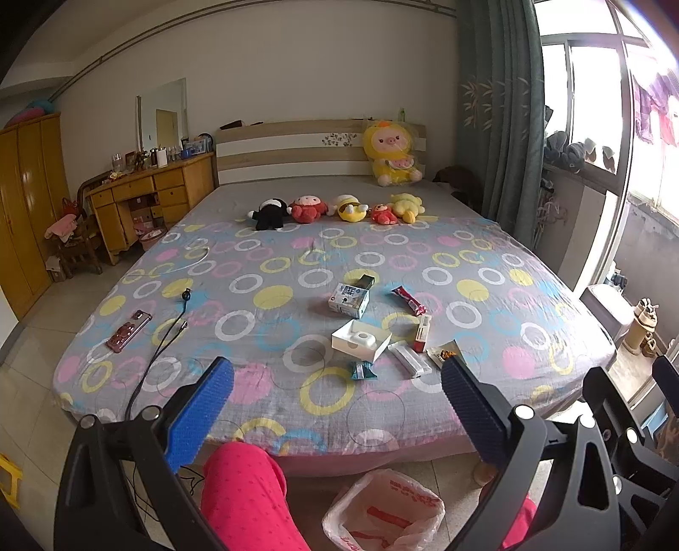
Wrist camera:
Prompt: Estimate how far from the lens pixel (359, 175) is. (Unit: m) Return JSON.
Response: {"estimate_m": 2.043}

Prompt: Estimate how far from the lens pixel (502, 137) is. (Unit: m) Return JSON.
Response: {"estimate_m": 1.180}

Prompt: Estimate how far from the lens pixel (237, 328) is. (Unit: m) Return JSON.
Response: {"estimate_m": 0.606}

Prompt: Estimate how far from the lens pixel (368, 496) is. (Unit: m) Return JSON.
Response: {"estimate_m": 0.555}

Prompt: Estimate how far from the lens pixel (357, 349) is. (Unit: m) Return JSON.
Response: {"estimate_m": 0.498}

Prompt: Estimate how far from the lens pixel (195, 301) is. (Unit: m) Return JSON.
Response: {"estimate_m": 0.697}

